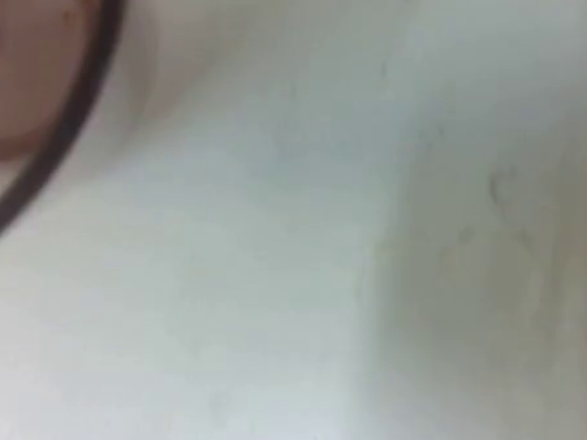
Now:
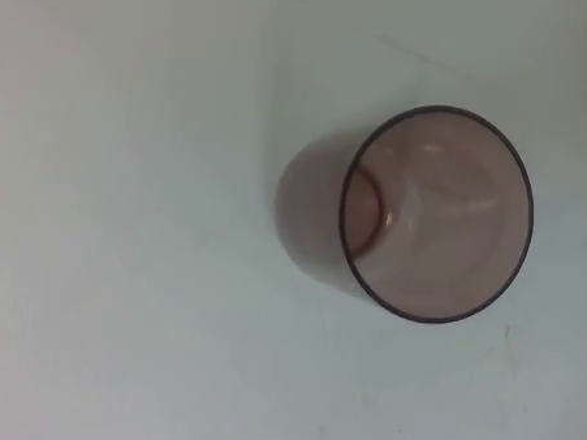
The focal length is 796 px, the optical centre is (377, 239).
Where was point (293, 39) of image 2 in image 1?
out of view
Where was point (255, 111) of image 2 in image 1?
out of view
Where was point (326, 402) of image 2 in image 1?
out of view
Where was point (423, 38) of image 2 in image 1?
out of view
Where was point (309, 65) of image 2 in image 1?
out of view
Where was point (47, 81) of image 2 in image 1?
out of view
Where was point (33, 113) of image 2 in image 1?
out of view
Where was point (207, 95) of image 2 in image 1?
out of view
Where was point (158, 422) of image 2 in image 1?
out of view
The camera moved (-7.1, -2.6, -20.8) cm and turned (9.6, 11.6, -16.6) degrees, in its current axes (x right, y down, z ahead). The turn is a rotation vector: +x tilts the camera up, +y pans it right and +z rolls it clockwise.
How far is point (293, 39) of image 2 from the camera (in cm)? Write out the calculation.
Same point in image 1: out of view, so can't triangulate
Estimated depth ~ 33.7 cm
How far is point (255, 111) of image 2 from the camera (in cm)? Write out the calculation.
Same point in image 1: out of view, so can't triangulate
Estimated depth ~ 33.1 cm
